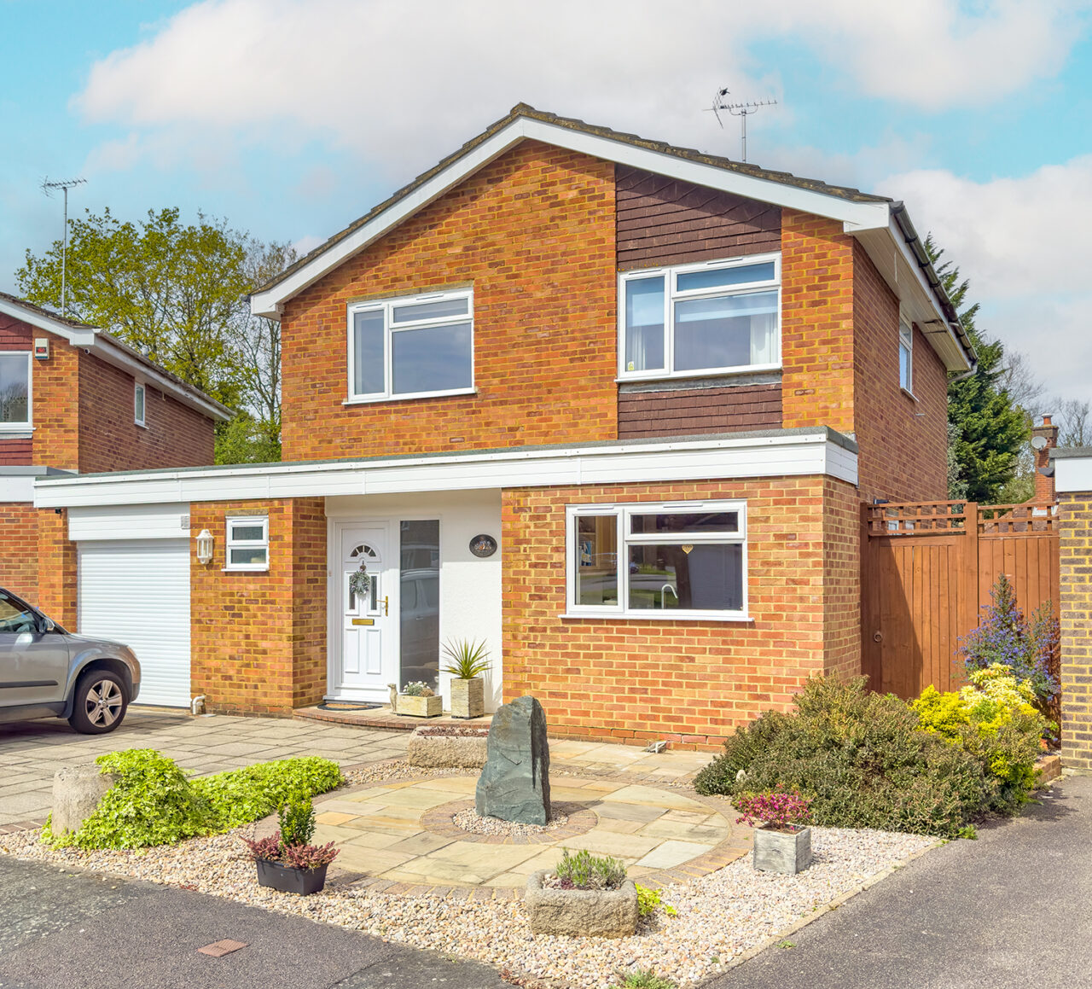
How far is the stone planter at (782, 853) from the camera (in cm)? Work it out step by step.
Edges: (753, 851), (812, 851)
True size ≈ 34.3 cm
Size in pixels = 812 - 753 = 59 px
Focal length ≈ 1030 px
Distance from the camera = focal length * true size / size in pixels = 1030 * 34.3 / 59 = 598.8 cm
